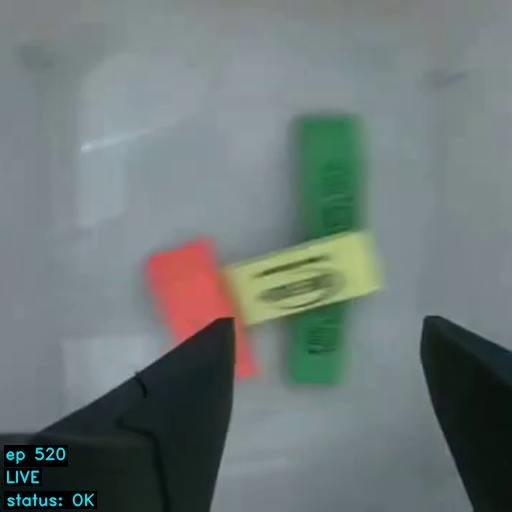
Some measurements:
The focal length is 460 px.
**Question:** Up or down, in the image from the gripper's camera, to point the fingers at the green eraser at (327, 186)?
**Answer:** Up.

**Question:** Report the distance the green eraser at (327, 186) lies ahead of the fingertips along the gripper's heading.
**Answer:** 6.0 cm.

